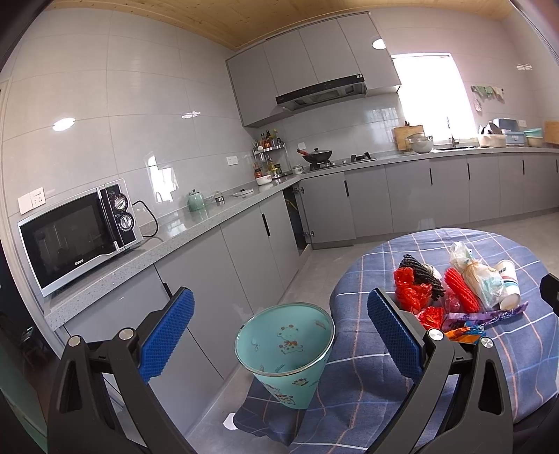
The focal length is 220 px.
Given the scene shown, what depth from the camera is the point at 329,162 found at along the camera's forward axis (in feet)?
6.97

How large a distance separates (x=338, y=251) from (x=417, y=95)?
2.02 m

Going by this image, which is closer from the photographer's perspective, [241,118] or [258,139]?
[241,118]

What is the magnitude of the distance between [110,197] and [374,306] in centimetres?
83.1

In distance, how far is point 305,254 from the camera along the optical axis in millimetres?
2043

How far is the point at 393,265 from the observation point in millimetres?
516

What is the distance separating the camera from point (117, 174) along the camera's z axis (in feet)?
3.22

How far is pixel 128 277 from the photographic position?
0.52 m

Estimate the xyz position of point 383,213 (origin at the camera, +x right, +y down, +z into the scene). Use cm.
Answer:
(95.9, -14.8, 183.0)

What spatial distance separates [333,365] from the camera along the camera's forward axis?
313 millimetres

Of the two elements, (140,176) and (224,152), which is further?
(224,152)

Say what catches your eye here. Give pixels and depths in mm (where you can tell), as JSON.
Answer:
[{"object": "teal waste bin", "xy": [287, 353], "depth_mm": 541}, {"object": "microwave", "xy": [77, 234]}]

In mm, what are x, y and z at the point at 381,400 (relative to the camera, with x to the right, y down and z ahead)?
(141, 237, 203)

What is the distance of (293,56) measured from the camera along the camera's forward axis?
174.1 centimetres

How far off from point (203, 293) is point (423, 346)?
873mm

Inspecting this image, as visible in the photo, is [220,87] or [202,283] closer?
[202,283]

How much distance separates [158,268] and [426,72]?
3026 mm

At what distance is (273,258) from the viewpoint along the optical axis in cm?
139.5
